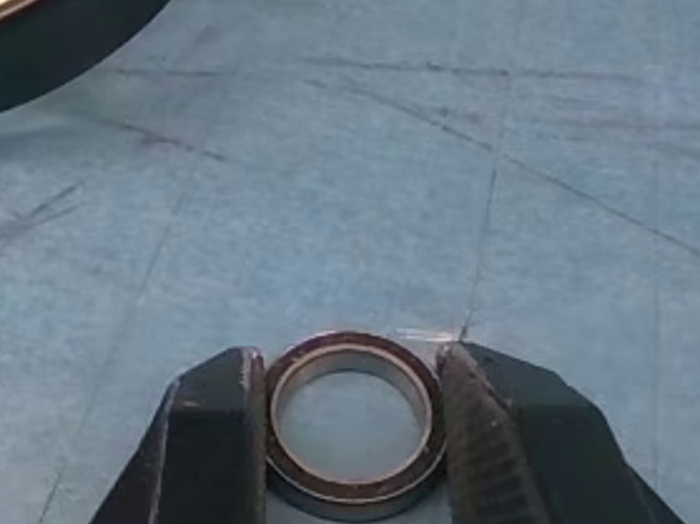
The surface at (189,199) is at a depth of 4.8 inches.
As the crow flies, the surface at (350,149) to the surface at (668,324) is 1.7 inches.
The camera sees the surface at (365,452) at a depth of 4.0 inches.
From where the picture was taken, the surface at (350,149) is about 5.1 inches away.
